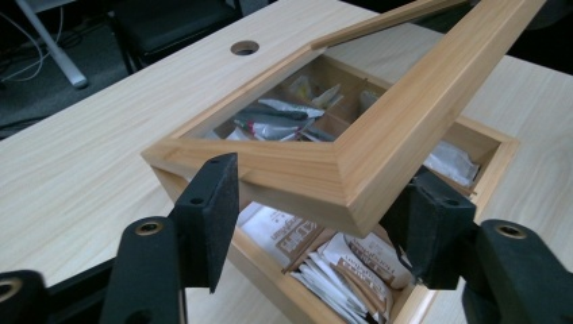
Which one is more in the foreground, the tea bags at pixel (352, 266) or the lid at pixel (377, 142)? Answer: the lid
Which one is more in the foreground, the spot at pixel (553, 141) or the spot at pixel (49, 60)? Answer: the spot at pixel (553, 141)
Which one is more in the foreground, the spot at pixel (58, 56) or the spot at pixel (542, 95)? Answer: the spot at pixel (542, 95)
